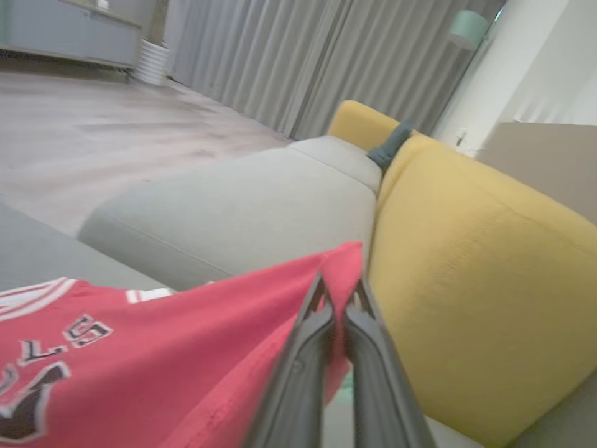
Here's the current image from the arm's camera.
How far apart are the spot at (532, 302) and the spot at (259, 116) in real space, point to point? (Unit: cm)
approx. 371.0 centimetres
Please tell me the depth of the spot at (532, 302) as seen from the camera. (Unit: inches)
approx. 14.3 inches
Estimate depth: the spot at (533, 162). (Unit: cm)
approx. 91.1 centimetres
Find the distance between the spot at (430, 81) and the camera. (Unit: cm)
approx. 313.6 centimetres
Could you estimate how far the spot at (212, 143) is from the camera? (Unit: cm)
approx. 235.7 centimetres
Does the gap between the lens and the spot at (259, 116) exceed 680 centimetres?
nope
